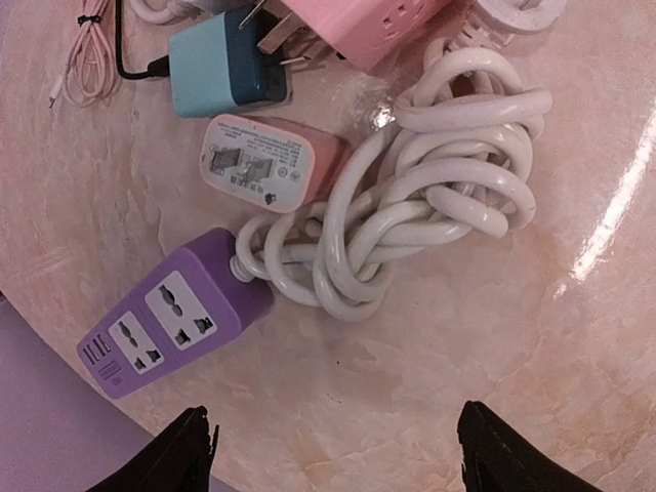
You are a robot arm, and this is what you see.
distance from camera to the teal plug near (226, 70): 12 cm
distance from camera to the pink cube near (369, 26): 9 cm
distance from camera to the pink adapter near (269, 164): 12 cm
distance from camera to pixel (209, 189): 17 cm
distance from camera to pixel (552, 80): 12 cm
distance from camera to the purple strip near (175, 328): 17 cm
